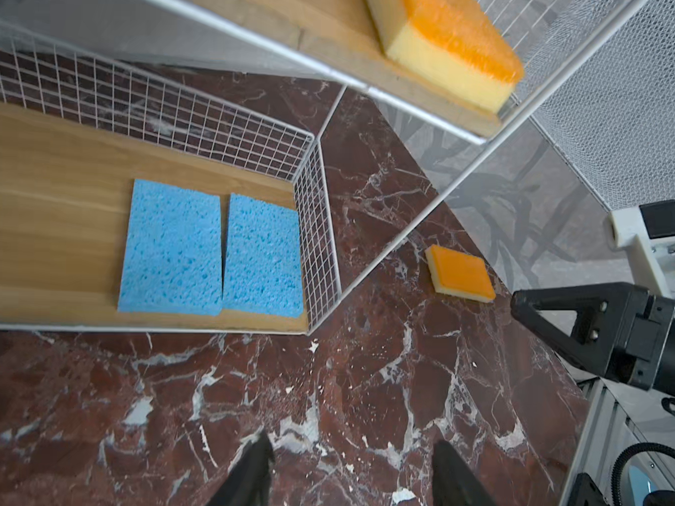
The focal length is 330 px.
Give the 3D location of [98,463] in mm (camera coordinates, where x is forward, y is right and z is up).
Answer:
(227, -161, -134)

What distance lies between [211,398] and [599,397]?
64.1cm

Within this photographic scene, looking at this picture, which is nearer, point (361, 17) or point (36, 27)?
point (361, 17)

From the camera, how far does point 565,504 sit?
0.399m

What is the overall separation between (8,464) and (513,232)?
0.713m

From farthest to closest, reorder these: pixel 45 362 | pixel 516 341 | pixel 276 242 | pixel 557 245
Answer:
pixel 557 245 → pixel 516 341 → pixel 276 242 → pixel 45 362

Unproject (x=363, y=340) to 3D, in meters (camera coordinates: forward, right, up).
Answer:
(0.385, 0.031, -0.096)

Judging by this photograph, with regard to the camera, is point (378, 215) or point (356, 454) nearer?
point (356, 454)

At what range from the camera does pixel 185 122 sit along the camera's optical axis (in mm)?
423

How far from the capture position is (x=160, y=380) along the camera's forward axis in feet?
0.885

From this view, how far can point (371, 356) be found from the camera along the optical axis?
37.8 cm

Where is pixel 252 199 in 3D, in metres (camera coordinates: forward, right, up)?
(0.373, -0.092, 0.054)

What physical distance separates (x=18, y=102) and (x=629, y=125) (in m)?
0.744

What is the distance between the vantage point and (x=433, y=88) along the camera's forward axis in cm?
15.7

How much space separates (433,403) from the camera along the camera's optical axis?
0.384 m

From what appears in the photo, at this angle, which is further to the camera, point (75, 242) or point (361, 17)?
point (75, 242)

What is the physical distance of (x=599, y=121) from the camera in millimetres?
507

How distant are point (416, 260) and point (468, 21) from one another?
0.371m

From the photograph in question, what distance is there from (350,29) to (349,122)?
487 millimetres

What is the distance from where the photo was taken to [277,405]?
0.301 m

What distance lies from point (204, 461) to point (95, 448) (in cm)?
7.2

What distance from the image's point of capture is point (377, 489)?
304mm

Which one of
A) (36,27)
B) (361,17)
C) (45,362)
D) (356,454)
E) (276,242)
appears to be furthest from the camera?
(36,27)
